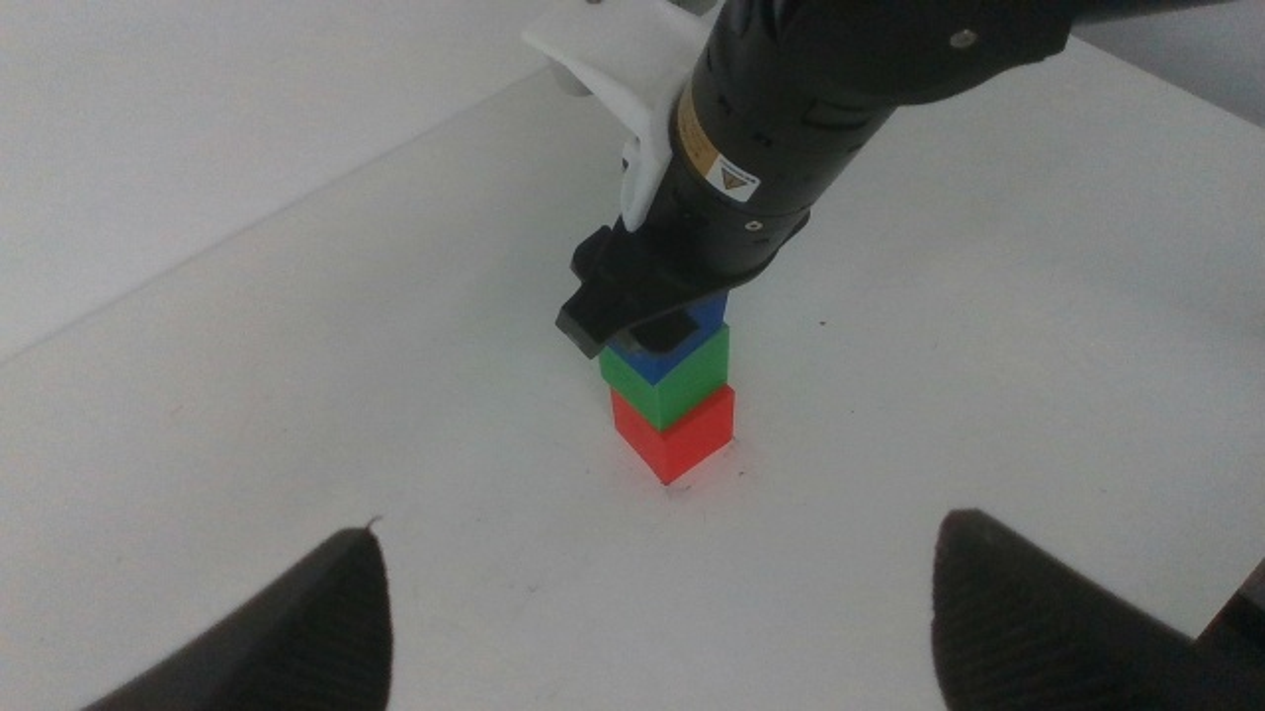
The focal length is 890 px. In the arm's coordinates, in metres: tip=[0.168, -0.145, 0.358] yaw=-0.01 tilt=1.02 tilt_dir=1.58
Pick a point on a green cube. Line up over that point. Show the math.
Green cube: at (665, 397)
Spot straight below the gripper: below the picture
Gap right in the picture: about -0.001 m
Gap up in the picture: about 0.205 m
Picture right, in the arm's axes = (cos(yaw), sin(yaw)) = (cos(-0.01), sin(-0.01)) = (1.000, -0.010)
Picture up, in the arm's axes = (-sin(yaw), cos(yaw)) = (0.010, 1.000)
Move = gap right * picture right + gap up * picture up = -0.001 * (1.000, -0.010) + 0.205 * (0.010, 1.000) = (0.001, 0.205) m
New position = tip + move = (0.168, -0.145) + (0.001, 0.205) = (0.169, 0.060) m
Distance to move = sqrt(0.001^2 + 0.205^2) = 0.205 m
Lined up before moving (within 0.02 m)? 0.205 >= 0.02, so no
